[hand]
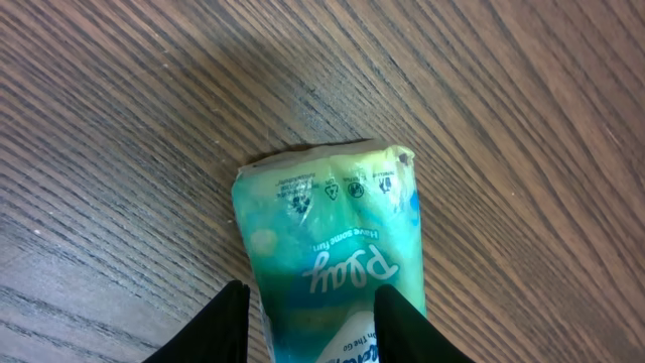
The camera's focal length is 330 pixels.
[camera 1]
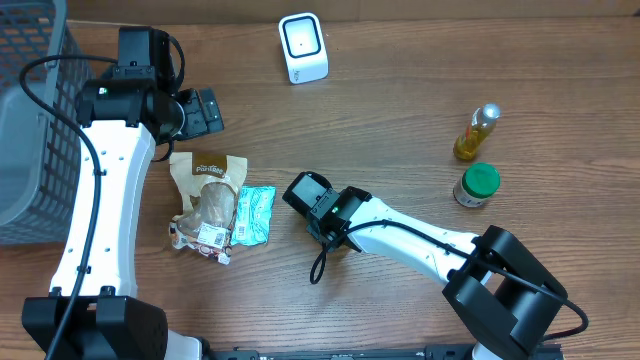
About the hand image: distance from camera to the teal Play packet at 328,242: 9.0 cm.
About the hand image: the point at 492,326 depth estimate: 14.1 cm.
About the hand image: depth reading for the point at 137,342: 11.1 cm.
